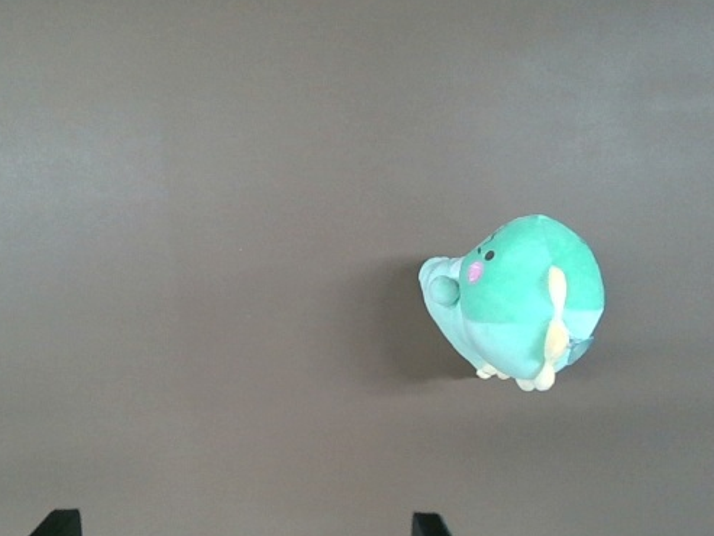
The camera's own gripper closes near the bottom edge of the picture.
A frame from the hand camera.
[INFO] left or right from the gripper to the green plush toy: right
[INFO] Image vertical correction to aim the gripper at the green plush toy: up
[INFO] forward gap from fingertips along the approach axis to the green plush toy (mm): 246
